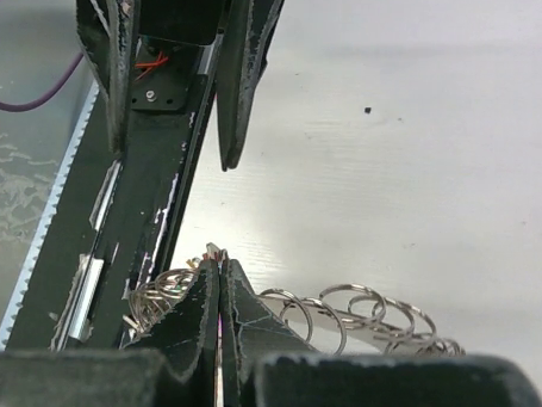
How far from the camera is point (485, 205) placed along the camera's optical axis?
37.3 centimetres

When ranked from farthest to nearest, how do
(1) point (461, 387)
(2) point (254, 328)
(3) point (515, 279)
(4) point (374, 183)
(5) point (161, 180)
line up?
(5) point (161, 180) > (4) point (374, 183) > (3) point (515, 279) > (2) point (254, 328) > (1) point (461, 387)

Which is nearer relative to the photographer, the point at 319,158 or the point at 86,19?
the point at 86,19

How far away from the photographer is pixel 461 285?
349 millimetres

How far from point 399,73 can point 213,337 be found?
40.4 centimetres

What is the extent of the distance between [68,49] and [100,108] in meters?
0.11

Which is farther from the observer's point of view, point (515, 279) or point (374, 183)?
point (374, 183)

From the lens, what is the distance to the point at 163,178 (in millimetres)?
424

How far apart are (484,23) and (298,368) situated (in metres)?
0.49

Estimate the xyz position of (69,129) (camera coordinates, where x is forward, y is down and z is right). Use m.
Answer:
(0.467, -0.077, -0.210)

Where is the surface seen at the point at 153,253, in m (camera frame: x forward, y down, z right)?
(0.393, 0.043, -0.102)

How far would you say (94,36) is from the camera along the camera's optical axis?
0.605ft

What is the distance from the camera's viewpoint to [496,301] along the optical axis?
340 mm

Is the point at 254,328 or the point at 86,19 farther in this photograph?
the point at 86,19

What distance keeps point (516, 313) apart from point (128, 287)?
11.58 inches

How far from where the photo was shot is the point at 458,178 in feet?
1.27

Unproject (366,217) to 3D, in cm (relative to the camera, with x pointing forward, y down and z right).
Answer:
(38.2, 1.2, 7.6)

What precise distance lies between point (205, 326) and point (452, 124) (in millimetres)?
371

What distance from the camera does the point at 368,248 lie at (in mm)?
371

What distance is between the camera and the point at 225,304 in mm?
102

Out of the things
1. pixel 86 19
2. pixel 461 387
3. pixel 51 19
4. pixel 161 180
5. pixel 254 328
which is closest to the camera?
pixel 461 387

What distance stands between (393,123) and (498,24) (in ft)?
0.47

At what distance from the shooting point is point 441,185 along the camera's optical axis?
385mm
